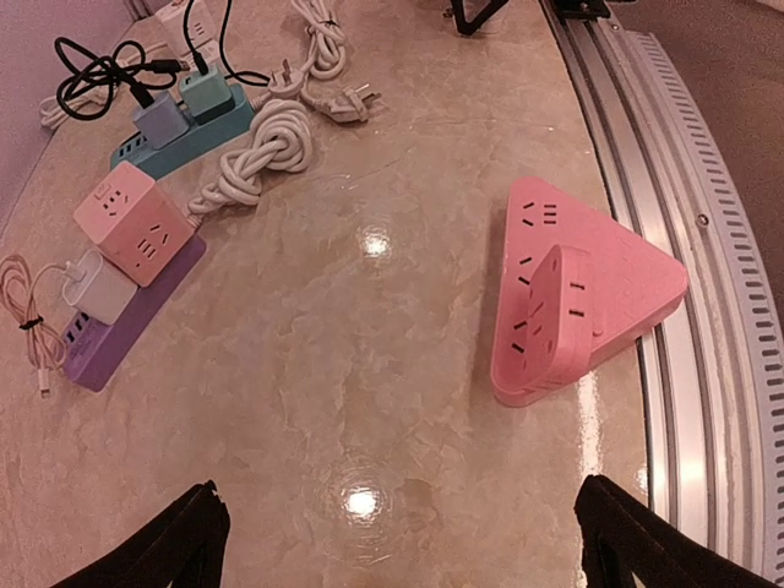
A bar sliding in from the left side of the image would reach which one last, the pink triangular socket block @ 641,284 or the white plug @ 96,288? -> the pink triangular socket block
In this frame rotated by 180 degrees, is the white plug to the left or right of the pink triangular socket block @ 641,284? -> right
